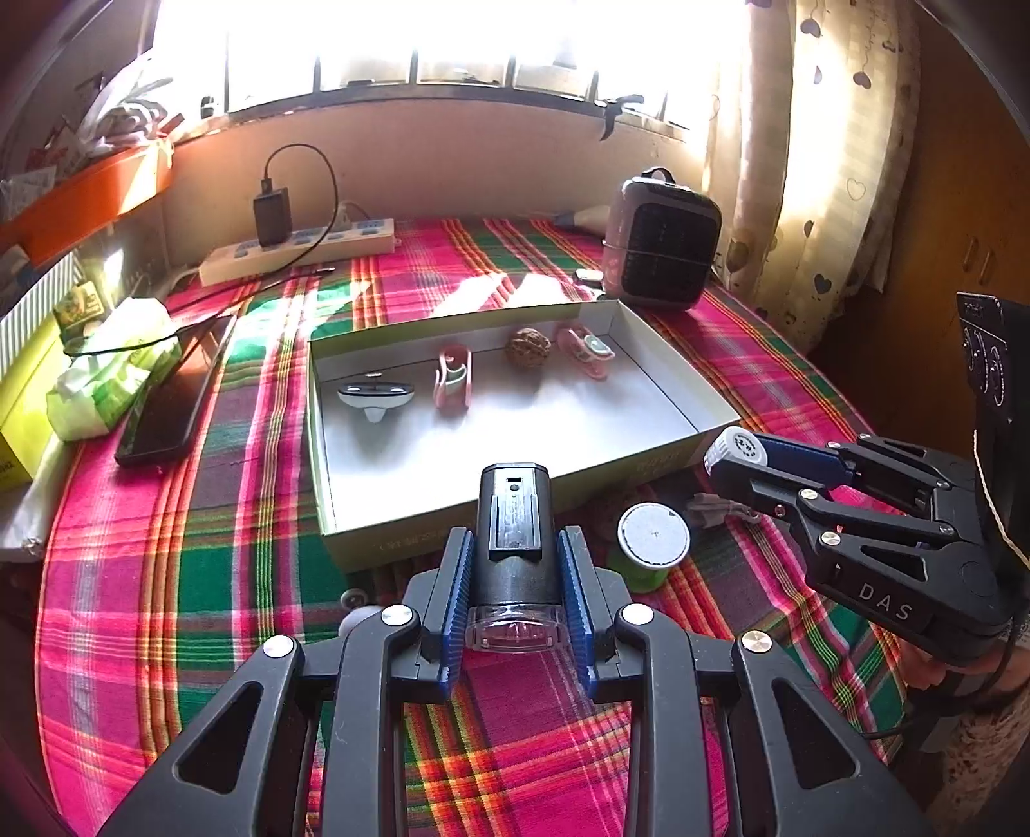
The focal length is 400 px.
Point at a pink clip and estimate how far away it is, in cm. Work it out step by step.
Pixel: (577, 341)
Edges: (563, 326), (606, 369)
Apparent size = sqrt((606 - 563)^2 + (369 - 326)^2) = 61 px
Actual size: about 4.5 cm
Depth = focal length * actual size / apparent size = 400 * 4.5 / 61 = 29.5 cm
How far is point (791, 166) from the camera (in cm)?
52.8
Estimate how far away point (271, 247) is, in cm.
36.8
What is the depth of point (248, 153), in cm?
34.8
